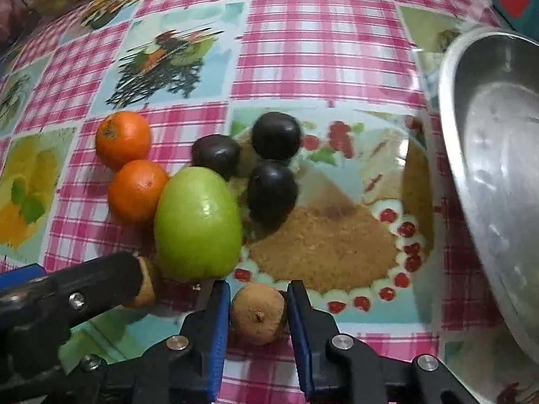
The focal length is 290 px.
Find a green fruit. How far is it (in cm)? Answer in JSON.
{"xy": [198, 218], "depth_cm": 10.8}
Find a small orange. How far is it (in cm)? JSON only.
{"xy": [136, 188], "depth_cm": 12.1}
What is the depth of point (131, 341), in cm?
13.1
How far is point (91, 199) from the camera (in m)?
0.162
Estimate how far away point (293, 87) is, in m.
0.156
